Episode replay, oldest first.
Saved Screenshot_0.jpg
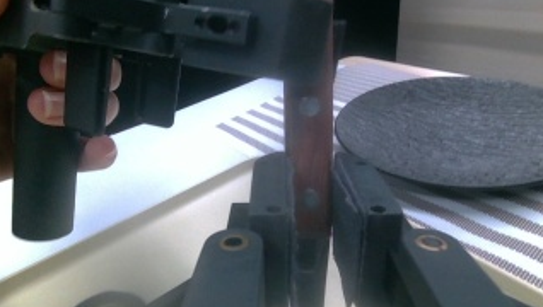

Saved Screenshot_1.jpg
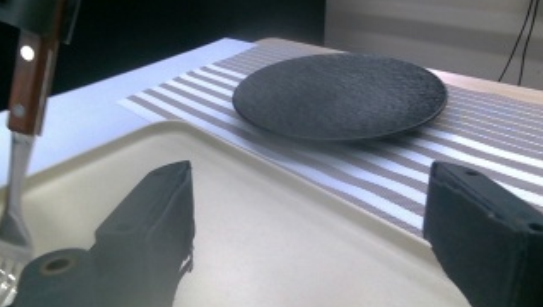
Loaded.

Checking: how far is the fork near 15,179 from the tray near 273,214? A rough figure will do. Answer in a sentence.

The real-world distance between the fork near 15,179 and the tray near 273,214 is approximately 149 mm.

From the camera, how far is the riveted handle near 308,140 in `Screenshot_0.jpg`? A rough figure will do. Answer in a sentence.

Relative to the camera, the riveted handle near 308,140 in `Screenshot_0.jpg` sits at a depth of 86 mm.

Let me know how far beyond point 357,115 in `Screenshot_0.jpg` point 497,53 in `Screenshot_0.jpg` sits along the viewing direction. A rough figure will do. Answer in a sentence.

Point 497,53 in `Screenshot_0.jpg` is farther from the camera than point 357,115 in `Screenshot_0.jpg` by 963 mm.

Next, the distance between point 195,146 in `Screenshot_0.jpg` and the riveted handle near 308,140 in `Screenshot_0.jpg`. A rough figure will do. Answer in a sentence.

Point 195,146 in `Screenshot_0.jpg` and the riveted handle near 308,140 in `Screenshot_0.jpg` are 334 mm apart.

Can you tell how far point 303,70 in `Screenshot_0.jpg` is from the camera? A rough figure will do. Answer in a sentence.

The camera is separated from point 303,70 in `Screenshot_0.jpg` by 81 mm.

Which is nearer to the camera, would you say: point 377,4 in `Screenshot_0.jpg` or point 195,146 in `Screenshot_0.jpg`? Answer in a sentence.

Of point 377,4 in `Screenshot_0.jpg` and point 195,146 in `Screenshot_0.jpg`, nearest the camera position is point 195,146 in `Screenshot_0.jpg`.

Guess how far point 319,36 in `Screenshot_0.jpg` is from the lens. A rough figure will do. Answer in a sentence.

From where the picture was taken, point 319,36 in `Screenshot_0.jpg` is about 81 mm away.

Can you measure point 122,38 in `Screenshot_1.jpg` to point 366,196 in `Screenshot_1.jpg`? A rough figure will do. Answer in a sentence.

The direct distance between point 122,38 in `Screenshot_1.jpg` and point 366,196 in `Screenshot_1.jpg` works out to 730 mm.

